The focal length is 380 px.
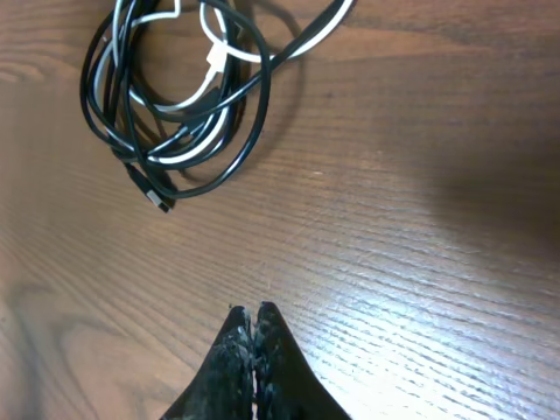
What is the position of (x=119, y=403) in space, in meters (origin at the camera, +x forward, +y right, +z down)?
(0.252, -0.111, 0.134)

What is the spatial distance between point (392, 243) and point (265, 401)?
4.39 inches

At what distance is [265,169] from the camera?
19.3 cm

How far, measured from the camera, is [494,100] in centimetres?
14.2

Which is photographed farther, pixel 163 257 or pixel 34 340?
pixel 34 340

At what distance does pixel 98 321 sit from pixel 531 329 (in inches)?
10.17

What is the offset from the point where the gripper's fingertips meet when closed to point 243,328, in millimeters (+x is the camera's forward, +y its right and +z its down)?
(-9, 1, -8)

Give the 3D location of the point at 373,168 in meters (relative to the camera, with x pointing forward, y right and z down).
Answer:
(0.164, 0.039, -0.017)

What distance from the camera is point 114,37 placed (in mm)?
238

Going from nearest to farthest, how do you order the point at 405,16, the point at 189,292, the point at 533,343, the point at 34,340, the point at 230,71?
the point at 533,343 → the point at 405,16 → the point at 230,71 → the point at 189,292 → the point at 34,340

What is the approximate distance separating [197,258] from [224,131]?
74 mm

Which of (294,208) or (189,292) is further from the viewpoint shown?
(189,292)

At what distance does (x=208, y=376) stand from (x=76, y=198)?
0.894 ft

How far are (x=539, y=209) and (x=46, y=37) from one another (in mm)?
390

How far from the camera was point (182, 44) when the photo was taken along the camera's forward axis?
22.8 cm

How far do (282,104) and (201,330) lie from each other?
0.132 meters

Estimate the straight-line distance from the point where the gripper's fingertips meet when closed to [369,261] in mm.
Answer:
85

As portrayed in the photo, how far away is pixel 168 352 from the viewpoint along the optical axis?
22.7 cm

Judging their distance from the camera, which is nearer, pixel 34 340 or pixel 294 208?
pixel 294 208

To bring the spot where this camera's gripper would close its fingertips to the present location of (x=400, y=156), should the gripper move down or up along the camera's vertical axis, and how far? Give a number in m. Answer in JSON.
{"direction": "up", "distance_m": 0.056}

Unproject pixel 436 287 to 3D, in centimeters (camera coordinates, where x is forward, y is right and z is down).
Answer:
(15.0, 5.9, 2.9)

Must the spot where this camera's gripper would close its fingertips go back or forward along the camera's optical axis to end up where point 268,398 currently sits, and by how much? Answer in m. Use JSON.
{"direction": "back", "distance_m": 0.035}

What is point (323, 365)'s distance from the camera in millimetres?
174

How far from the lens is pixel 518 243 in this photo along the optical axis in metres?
0.137

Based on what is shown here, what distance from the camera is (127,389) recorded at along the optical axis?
0.247m

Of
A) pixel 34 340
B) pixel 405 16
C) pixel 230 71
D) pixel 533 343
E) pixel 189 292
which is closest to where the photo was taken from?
pixel 533 343

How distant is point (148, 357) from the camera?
0.776ft
